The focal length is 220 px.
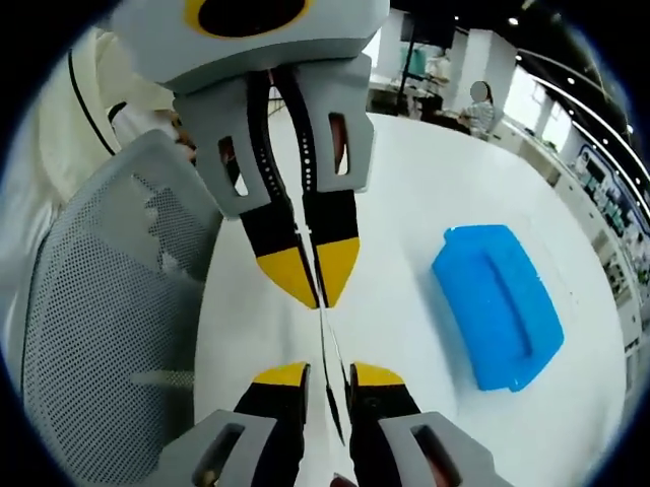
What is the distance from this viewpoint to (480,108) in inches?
49.21

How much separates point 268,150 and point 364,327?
0.155m

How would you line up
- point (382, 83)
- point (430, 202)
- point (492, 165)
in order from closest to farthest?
point (430, 202) → point (492, 165) → point (382, 83)

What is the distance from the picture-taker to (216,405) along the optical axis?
0.130 meters

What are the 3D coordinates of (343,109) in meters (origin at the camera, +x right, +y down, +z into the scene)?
(0.006, -0.058, 0.067)

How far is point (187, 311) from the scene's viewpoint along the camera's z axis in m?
0.192

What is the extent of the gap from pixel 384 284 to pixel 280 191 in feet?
0.493

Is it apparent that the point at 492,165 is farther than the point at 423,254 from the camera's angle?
Yes

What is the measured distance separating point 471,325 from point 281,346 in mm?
168

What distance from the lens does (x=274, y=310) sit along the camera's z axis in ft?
0.604

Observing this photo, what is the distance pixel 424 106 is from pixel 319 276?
97.38 inches

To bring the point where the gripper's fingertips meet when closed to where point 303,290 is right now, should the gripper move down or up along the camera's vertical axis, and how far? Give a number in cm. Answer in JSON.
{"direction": "up", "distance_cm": 4.6}

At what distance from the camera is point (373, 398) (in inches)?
2.63

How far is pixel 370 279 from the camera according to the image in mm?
208

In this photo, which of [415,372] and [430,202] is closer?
[415,372]

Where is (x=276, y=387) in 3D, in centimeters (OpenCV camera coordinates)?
(-2.0, 5.1, 7.5)

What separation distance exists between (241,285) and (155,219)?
0.125 metres

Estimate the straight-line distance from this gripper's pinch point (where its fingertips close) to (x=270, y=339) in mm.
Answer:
68

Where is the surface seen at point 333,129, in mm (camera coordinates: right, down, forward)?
(3, -53, 75)

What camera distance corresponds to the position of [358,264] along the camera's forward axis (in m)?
0.218

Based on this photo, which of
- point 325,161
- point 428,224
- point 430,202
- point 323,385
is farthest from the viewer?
point 430,202

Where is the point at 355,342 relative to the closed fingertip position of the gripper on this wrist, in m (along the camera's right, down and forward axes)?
(0.020, 0.007, 0.045)

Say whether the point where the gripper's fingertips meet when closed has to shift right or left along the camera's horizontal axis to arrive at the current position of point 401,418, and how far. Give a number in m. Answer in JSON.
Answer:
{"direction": "right", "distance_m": 0.020}

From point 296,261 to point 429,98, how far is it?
8.365 feet

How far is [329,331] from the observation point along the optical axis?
0.175 metres

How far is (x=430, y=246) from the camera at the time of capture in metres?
0.237

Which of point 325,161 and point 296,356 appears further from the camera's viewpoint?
point 296,356
